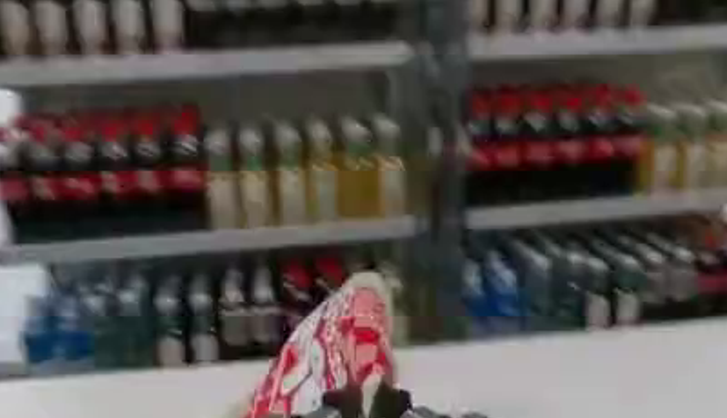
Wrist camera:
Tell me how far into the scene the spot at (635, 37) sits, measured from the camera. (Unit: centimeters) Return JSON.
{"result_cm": 132.9}

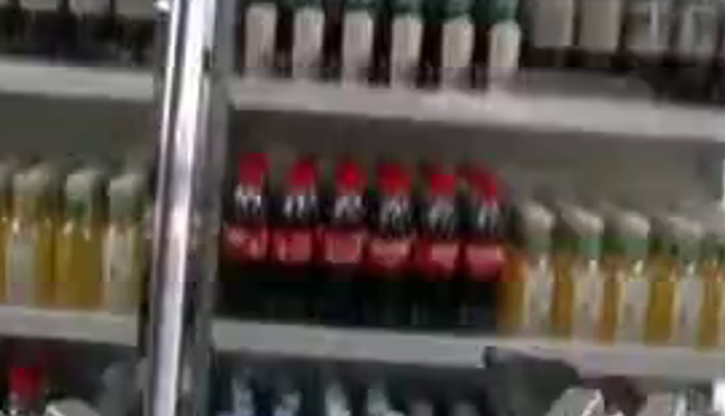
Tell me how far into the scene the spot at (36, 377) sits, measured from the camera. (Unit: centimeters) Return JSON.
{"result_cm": 133.5}

